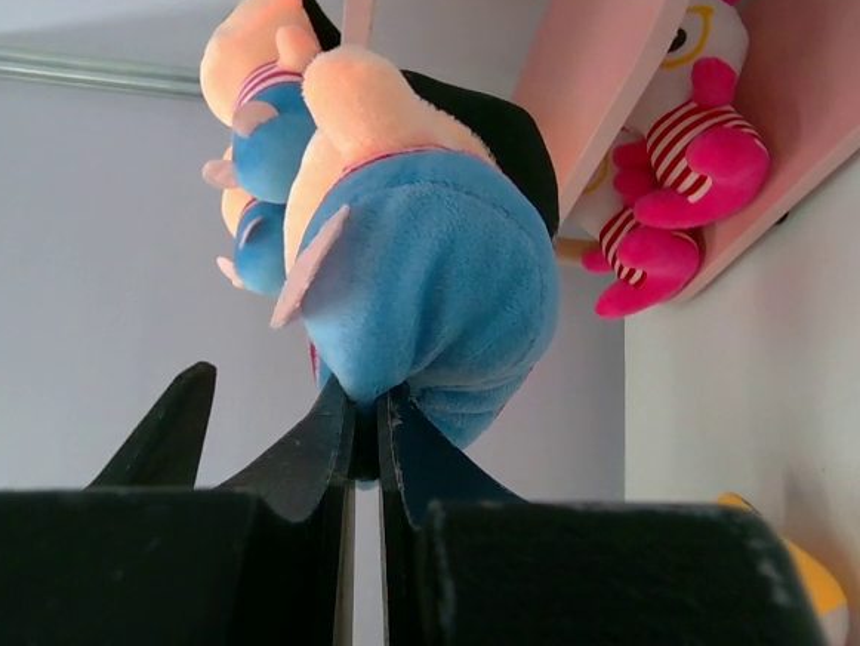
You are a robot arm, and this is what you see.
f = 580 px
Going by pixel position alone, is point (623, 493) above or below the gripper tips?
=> below
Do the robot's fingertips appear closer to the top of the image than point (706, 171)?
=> no
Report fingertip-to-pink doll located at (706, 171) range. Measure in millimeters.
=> 382 millimetres
